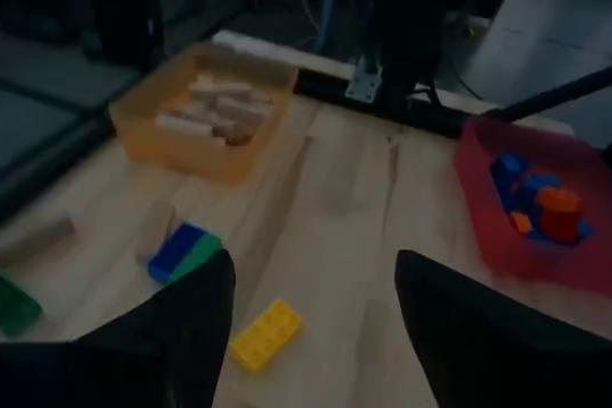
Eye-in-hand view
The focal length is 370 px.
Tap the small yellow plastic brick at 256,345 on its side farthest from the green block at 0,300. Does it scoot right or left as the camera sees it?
Left
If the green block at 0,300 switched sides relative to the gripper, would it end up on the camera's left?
No
